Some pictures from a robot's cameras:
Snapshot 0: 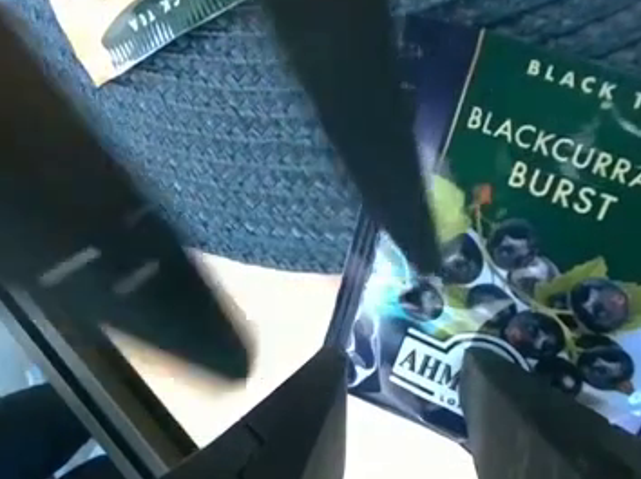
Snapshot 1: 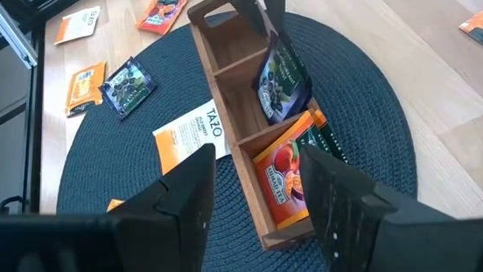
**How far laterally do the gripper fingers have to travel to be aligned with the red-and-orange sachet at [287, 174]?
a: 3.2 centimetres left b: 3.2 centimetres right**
b

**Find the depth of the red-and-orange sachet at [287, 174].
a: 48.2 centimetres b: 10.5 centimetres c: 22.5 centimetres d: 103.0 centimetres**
c

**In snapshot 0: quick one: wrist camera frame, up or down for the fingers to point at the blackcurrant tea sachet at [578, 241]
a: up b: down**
a

